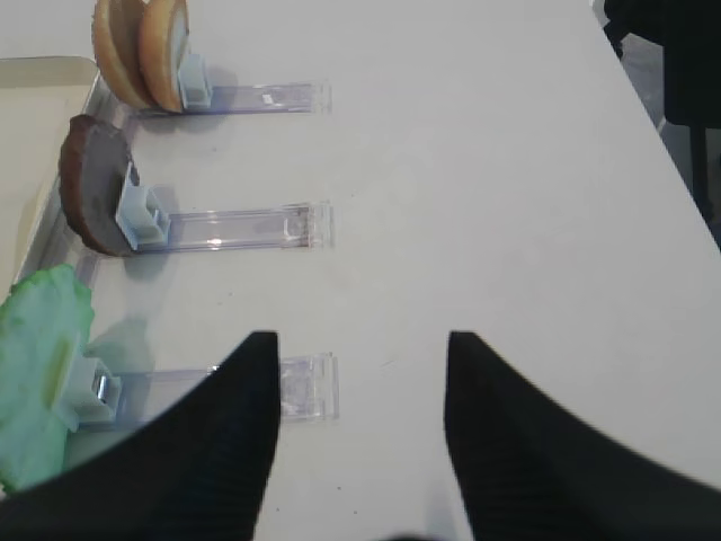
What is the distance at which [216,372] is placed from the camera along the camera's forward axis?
9.8 centimetres

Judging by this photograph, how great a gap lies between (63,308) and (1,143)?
24.6cm

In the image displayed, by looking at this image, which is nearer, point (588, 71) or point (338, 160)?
point (338, 160)

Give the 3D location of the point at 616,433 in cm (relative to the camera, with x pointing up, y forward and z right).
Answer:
(-10.3, 31.6, 14.4)

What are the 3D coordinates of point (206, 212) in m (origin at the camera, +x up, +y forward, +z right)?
(0.031, 0.416, -0.119)

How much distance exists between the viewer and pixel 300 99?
0.495 m

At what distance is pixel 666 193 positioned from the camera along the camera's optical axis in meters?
0.428

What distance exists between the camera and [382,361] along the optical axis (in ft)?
1.125

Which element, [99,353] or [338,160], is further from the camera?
[338,160]

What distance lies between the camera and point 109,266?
1.270 ft

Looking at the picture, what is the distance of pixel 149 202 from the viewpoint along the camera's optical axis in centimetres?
38.2

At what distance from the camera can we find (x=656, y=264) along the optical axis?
0.387m

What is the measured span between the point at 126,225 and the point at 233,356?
300 millimetres

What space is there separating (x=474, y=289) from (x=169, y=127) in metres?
0.293

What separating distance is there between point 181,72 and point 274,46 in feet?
0.412

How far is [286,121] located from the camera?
478 mm

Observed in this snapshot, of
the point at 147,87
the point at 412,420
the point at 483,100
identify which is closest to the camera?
the point at 412,420
